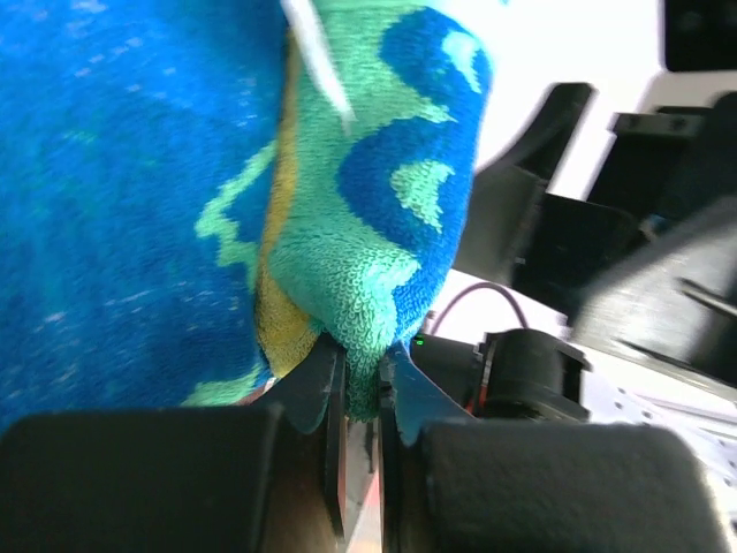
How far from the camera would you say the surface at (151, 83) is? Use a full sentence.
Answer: The surface at (151, 83) has a depth from the camera of 10.0cm.
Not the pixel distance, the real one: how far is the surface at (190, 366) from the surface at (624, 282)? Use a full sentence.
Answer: The estimated distance from the surface at (624, 282) to the surface at (190, 366) is 11.9cm.
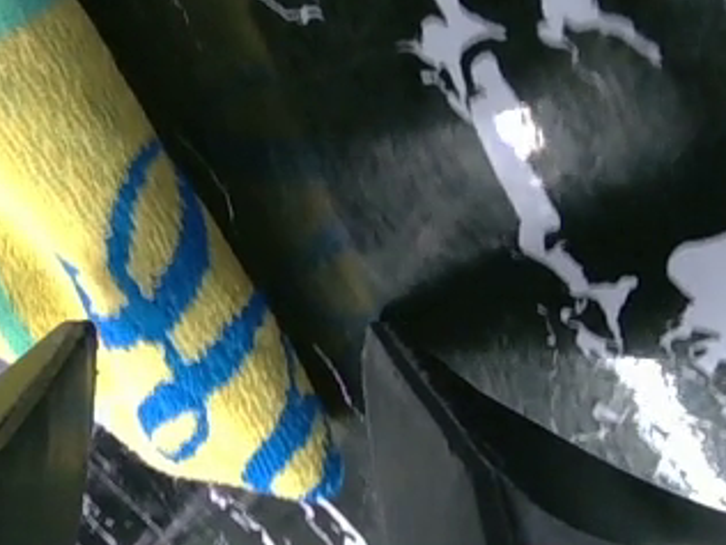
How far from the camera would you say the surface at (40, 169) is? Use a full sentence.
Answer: The surface at (40, 169) has a depth from the camera of 12.8cm.
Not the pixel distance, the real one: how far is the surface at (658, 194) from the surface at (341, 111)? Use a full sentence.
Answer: The estimated distance from the surface at (341, 111) to the surface at (658, 194) is 4.2cm.
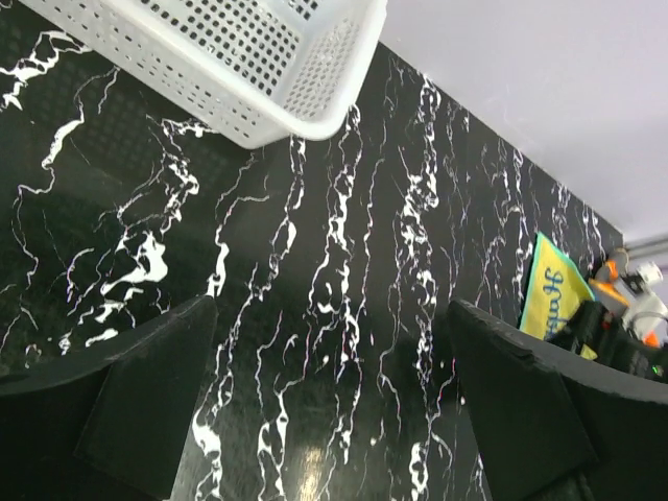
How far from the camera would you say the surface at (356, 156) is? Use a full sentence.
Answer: The surface at (356, 156) has a depth from the camera of 47.3cm.
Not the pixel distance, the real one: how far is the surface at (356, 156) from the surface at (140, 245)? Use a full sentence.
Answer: The estimated distance from the surface at (140, 245) to the surface at (356, 156) is 26.1cm.
